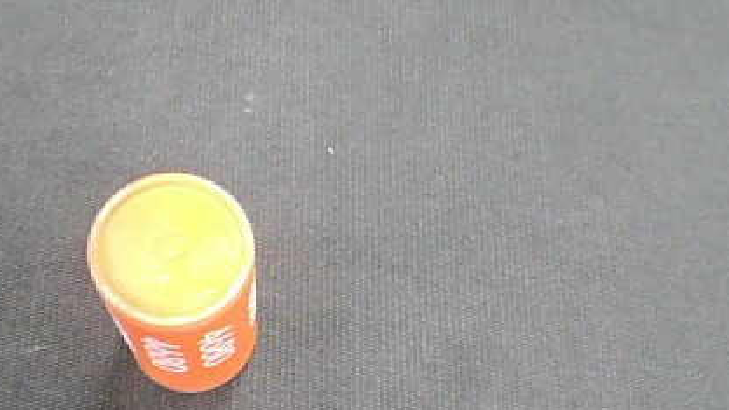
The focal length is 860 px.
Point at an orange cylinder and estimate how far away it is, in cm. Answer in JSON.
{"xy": [173, 285], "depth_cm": 23.2}
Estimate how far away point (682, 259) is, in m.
0.307
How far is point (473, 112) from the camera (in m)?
0.326
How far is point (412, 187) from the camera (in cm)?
31.8
